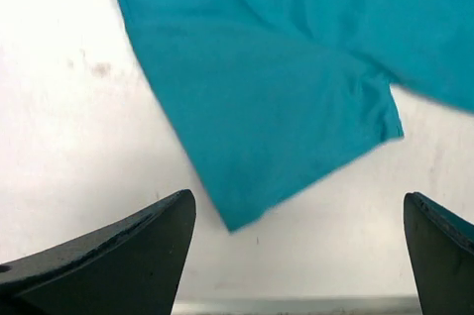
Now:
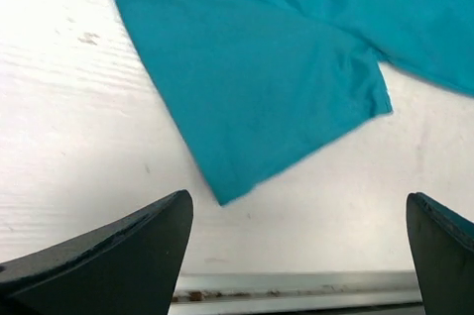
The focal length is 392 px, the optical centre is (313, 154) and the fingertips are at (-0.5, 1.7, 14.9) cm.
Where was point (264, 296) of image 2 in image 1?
out of view
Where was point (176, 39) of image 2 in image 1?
[185, 67]
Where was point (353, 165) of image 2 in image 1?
[364, 190]
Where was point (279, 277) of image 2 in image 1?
[288, 301]
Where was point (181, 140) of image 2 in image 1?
[190, 166]
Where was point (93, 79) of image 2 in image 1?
[105, 108]
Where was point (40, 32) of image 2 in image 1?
[53, 64]
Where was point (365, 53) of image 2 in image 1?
[376, 78]
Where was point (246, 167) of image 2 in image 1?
[255, 193]
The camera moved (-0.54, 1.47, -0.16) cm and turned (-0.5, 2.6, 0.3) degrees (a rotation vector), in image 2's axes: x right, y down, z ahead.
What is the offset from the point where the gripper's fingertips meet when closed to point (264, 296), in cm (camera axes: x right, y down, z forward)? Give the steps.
Same point in image 1: out of view, so can't triangulate
Depth ≈ 27.5 cm
Right of the camera ≈ -3.5 cm
Down from the camera ≈ 10.1 cm
Offset = (right, down, depth) - fingertips = (-3.5, 10.1, 27.5) - (-0.5, 1.7, 14.9) = (-3.0, 8.4, 12.6) cm
Between the fingers? no
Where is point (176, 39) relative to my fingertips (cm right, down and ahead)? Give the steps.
Same point in image 1: (185, 67)
Lens distortion: small
Corrected for the turn = (185, 67) rotated by (0.5, -2.6, -0.3) degrees = (164, 63)
Parallax in y = 63 - 39 = 24 px
Pixels from centre = 63 - 154 = -91 px
Depth = (focal length · move down - pixels from centre · move ahead) / parallax = (392 · 1.47 - (-91) · (-0.16)) / 24 = (576.24 - 14.56) / 24 = 561.68 / 24 = 23.4 cm
Right of the camera = (x - centre x) · depth / focal length = (176 - 313) · 23.4 / 392 = -8.2 cm
Down from the camera = (y - centre y) · depth / focal length = (39 - 154) · 23.4 / 392 = -6.9 cm
Offset = (right, down, depth) - fingertips = (-8.2, -6.9, 23.4) - (-0.5, 1.7, 14.9) = (-7.7, -8.6, 8.5) cm
Between the fingers? no
